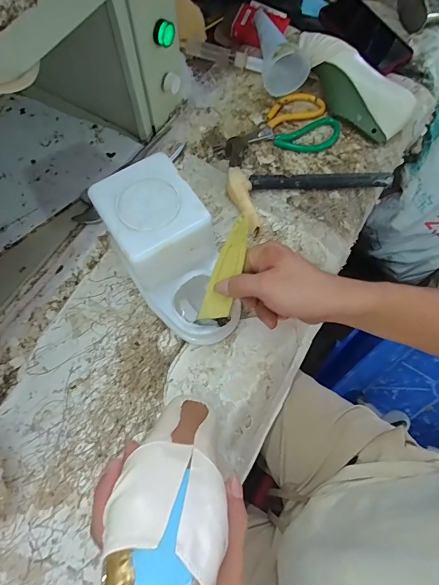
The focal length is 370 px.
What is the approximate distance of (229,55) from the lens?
0.570 m

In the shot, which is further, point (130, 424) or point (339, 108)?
point (339, 108)

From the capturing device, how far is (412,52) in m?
0.589

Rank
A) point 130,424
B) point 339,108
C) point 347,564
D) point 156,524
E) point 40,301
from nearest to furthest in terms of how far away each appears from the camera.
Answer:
1. point 156,524
2. point 347,564
3. point 130,424
4. point 40,301
5. point 339,108

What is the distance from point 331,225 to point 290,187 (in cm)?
7.8

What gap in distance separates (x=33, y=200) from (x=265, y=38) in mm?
425

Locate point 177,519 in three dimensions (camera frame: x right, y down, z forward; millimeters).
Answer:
(-27, 143, 233)

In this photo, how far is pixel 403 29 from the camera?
625 mm

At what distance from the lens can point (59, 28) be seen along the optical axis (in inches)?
13.56

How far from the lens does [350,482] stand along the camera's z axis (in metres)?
0.475

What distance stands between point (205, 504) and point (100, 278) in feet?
1.039

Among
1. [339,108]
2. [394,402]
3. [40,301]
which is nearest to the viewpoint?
[40,301]

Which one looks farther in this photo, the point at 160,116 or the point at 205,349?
the point at 160,116

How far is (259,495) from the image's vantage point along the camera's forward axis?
2.024 ft

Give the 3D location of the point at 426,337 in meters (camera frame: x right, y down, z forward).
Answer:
(0.196, 0.042, 0.350)

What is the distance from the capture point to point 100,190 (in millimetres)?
393

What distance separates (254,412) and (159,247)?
0.741ft

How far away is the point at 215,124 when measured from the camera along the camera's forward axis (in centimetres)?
57.0

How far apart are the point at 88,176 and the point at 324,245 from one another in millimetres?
344

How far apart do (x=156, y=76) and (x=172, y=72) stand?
0.110 feet

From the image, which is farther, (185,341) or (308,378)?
(308,378)

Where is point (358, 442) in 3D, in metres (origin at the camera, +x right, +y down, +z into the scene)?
(0.193, 0.210, 0.516)

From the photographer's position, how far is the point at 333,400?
0.617 metres
